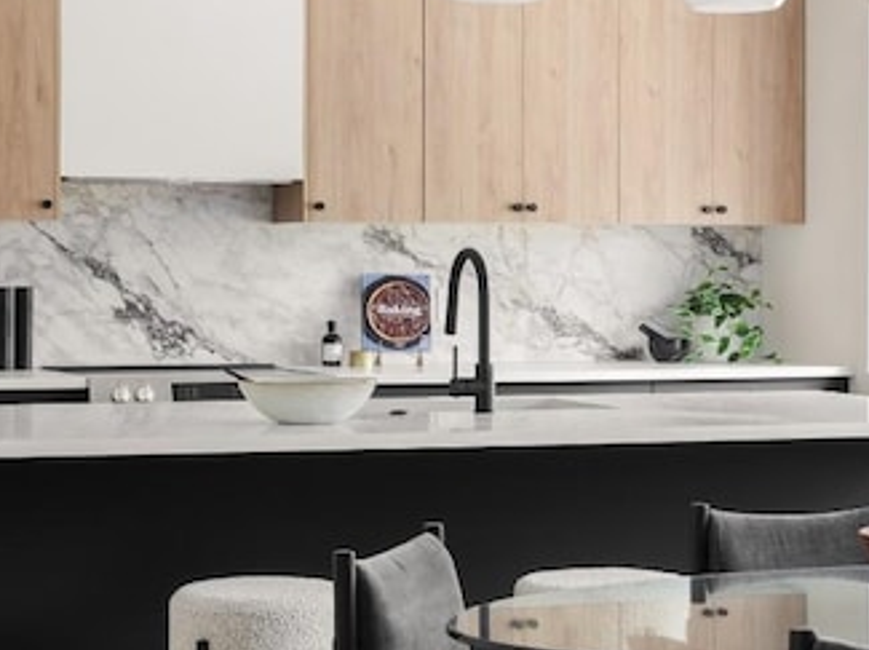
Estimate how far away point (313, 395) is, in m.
4.699
